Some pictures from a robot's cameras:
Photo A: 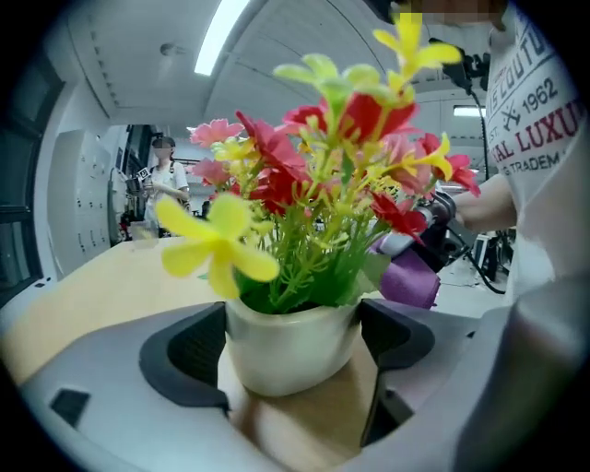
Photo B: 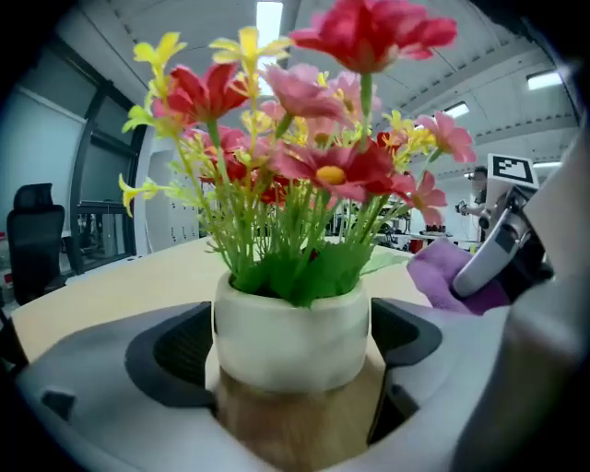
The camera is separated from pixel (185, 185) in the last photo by 1.84 metres.
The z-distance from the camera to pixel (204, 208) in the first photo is 5.18 metres.
